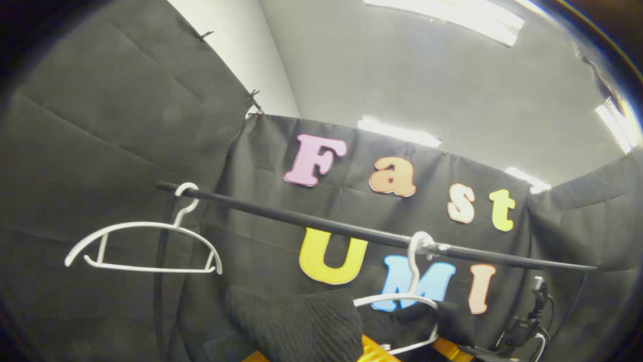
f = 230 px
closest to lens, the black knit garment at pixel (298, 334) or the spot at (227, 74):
the black knit garment at pixel (298, 334)
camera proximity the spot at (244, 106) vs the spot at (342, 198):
the spot at (342, 198)
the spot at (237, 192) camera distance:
1.21 meters
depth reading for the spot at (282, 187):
1.24 meters
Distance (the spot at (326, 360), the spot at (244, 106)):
1.72 meters
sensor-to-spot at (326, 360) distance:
0.06 meters
